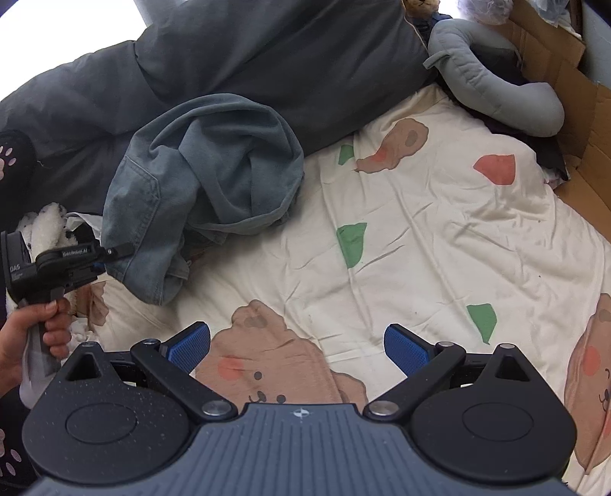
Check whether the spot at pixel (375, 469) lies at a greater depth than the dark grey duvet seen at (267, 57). no
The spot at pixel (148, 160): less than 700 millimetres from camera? yes
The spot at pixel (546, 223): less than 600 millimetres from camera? yes
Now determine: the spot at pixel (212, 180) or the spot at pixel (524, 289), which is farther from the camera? The spot at pixel (212, 180), I'd say.
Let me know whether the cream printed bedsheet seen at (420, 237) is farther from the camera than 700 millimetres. no
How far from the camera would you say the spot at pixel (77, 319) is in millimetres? Depth: 404 millimetres.
